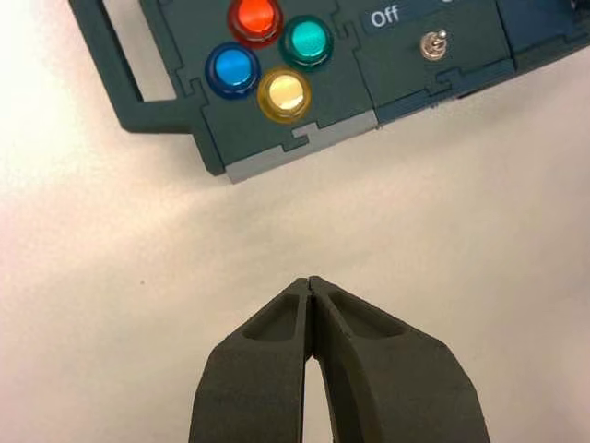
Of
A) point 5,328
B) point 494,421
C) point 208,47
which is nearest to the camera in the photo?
point 208,47

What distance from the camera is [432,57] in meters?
0.252

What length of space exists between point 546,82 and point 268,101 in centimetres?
27.9

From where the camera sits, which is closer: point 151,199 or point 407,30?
point 407,30

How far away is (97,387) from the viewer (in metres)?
0.324

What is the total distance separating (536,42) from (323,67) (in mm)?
142

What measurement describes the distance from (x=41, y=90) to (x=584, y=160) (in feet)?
1.565

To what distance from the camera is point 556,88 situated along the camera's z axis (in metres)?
0.368

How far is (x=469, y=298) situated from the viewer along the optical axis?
370mm

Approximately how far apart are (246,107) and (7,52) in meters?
0.212

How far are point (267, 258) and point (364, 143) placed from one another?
0.129 metres

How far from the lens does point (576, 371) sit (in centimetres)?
39.3

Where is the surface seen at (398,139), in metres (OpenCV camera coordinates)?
(0.090, -0.071, 0.350)

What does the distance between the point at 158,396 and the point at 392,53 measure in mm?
319

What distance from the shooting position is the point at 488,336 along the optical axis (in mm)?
376

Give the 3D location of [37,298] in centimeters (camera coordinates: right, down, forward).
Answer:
(-20.8, 6.2, 31.3)

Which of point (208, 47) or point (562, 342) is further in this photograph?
point (562, 342)

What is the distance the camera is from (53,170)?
0.310 metres

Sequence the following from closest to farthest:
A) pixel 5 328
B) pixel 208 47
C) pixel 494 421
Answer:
pixel 208 47, pixel 5 328, pixel 494 421

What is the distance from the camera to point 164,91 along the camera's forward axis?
0.318 m

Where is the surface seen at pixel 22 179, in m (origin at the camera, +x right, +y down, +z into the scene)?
(-0.216, -0.033, 0.307)

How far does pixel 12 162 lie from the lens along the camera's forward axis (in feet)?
1.002
